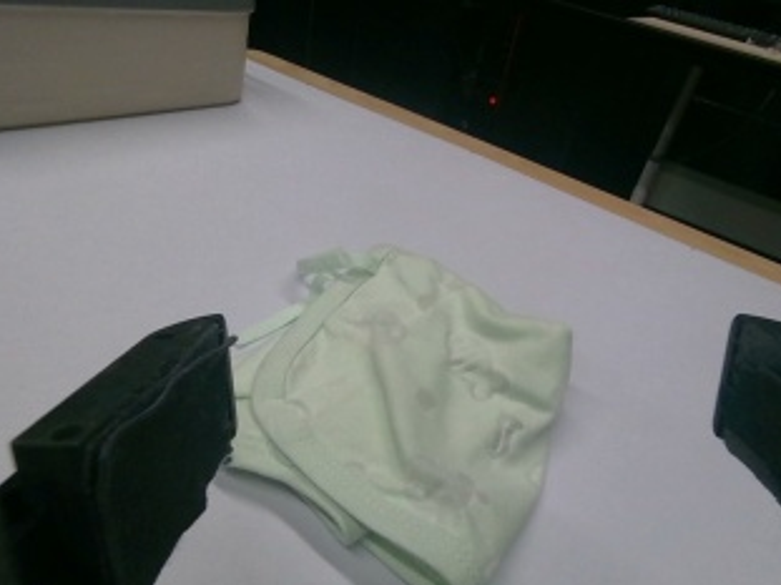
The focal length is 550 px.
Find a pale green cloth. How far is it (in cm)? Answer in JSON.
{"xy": [400, 382], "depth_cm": 20.0}
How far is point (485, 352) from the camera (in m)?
0.221
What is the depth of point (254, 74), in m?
0.553
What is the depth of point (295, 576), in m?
0.158
